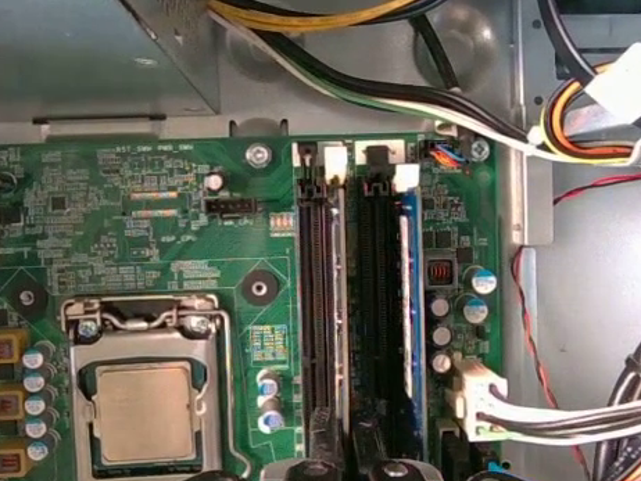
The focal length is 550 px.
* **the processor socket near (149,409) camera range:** 0.177 meters
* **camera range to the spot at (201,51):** 0.146 meters
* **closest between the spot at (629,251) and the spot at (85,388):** the spot at (85,388)
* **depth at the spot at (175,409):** 0.178 meters
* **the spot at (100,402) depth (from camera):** 0.176 meters
